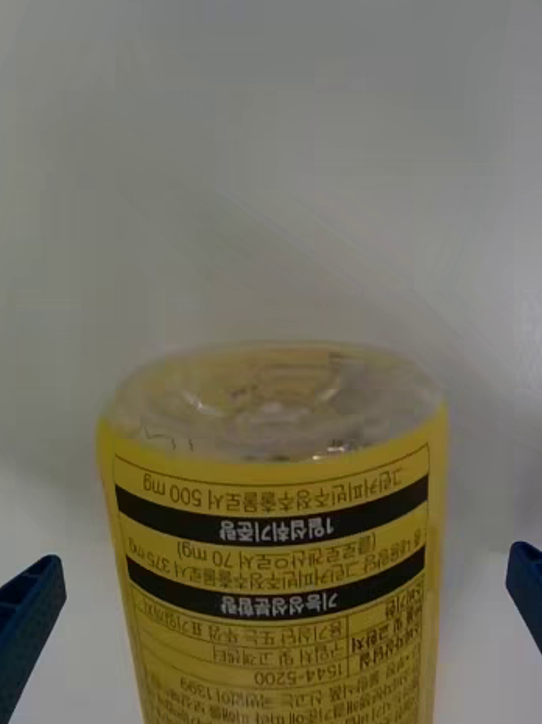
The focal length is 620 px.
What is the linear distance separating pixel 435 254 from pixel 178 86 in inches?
2.51

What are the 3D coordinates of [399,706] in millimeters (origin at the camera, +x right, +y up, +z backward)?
(22, -60, -103)

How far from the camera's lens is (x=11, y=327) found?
6.21 inches

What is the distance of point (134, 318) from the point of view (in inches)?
5.84

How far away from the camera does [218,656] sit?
0.091 metres

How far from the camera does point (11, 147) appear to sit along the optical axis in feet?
0.469

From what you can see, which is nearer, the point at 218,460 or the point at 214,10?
the point at 218,460

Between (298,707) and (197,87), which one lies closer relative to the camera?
(298,707)

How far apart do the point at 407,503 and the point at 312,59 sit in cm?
8.7

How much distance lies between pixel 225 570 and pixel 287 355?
64 millimetres

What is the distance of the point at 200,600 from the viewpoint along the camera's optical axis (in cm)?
8.9

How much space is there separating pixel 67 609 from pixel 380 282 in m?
0.136

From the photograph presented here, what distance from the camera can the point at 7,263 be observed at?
15.3 cm

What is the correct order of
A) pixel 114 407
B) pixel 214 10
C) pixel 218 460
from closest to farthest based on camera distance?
1. pixel 218 460
2. pixel 214 10
3. pixel 114 407

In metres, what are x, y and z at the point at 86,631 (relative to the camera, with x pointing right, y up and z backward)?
(-0.057, -0.083, -0.184)

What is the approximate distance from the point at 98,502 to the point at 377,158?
0.114 meters

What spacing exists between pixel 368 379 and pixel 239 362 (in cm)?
3.0

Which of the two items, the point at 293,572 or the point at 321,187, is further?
the point at 321,187

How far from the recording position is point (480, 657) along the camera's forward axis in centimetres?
15.3

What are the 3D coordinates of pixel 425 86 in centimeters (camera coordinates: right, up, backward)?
(3.0, 5.3, -11.8)

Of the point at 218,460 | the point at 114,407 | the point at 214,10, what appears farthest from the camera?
the point at 114,407

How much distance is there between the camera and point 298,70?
0.405ft

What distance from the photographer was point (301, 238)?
0.436 ft
